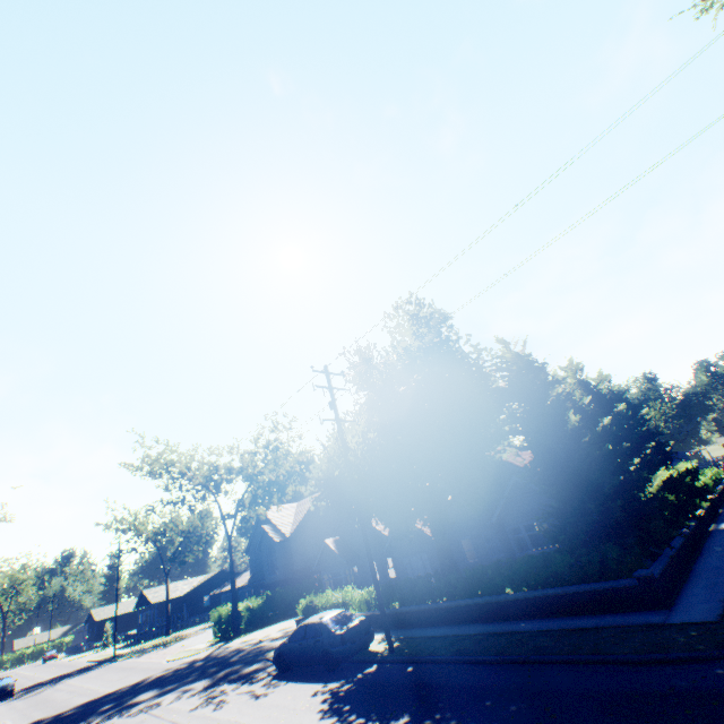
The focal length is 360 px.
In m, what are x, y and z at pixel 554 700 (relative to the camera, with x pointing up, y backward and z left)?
(-6.83, -7.30, -3.89)

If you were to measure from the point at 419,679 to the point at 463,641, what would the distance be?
2.47m

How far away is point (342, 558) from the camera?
31.7m

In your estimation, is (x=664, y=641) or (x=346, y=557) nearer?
(x=664, y=641)

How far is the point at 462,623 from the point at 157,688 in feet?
54.1

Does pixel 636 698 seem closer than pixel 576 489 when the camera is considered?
Yes

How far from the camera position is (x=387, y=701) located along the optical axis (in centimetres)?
942

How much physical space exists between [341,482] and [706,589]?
13625 millimetres

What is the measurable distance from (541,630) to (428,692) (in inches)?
165

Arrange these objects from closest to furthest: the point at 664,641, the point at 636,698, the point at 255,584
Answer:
the point at 636,698, the point at 664,641, the point at 255,584

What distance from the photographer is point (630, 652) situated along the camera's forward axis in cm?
815

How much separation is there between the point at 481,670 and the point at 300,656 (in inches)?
319

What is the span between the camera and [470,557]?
3541 centimetres

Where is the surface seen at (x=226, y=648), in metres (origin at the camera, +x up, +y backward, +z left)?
(-19.35, -24.42, 9.12)

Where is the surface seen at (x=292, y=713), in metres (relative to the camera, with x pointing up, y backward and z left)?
(-10.14, -10.45, 2.01)

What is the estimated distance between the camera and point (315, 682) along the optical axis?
1260 centimetres

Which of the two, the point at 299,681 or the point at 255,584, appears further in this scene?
the point at 255,584

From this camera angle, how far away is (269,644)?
21.8 metres

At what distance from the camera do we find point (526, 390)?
15969 millimetres

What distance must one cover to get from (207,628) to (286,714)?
4322 centimetres

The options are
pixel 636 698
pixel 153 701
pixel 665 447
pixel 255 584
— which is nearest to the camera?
pixel 636 698

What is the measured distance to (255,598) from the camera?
1281 inches

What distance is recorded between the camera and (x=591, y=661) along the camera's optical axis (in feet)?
27.6
